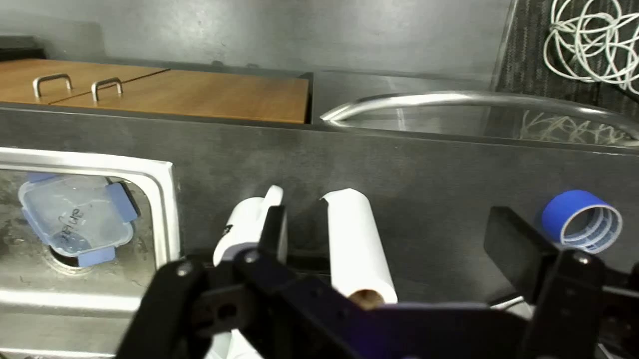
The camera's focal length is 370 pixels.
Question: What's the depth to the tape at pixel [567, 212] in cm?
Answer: 52.4

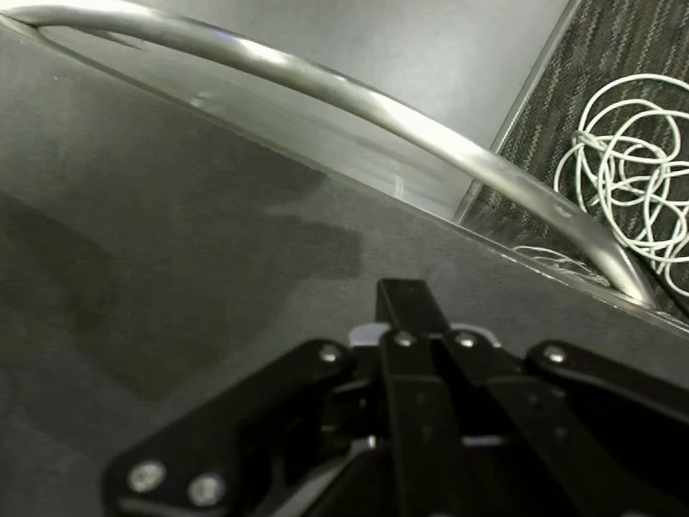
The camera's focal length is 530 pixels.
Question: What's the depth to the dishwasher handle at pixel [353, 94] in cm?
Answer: 38.9

